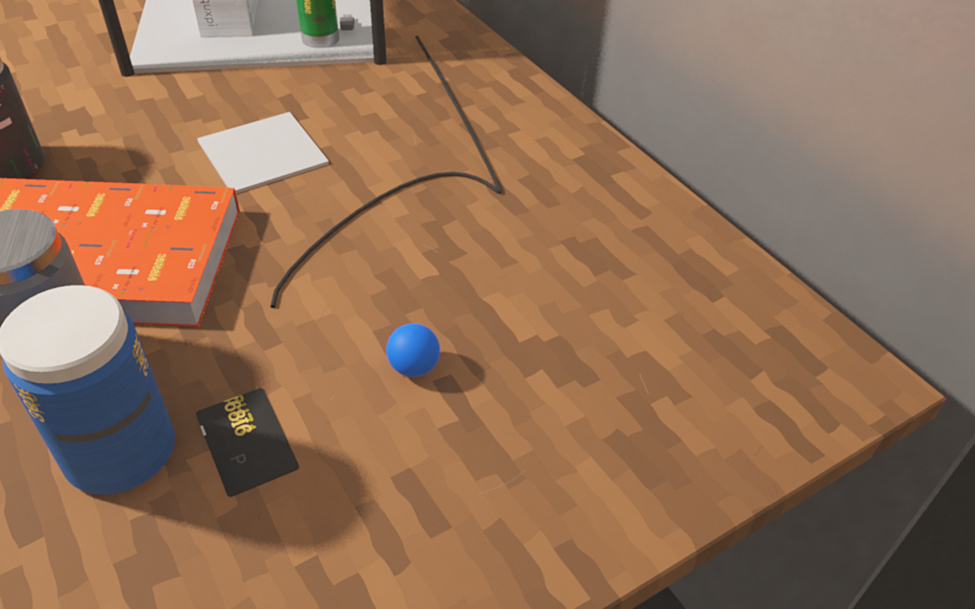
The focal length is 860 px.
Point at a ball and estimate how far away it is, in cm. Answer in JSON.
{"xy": [413, 350], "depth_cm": 66.6}
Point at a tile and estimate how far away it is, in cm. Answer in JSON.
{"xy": [262, 152], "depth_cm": 89.6}
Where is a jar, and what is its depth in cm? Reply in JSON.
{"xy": [87, 387], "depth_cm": 53.1}
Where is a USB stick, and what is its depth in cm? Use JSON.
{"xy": [346, 22], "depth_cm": 107.4}
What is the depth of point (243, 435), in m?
0.650
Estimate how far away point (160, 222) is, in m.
0.775
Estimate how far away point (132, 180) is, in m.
0.864
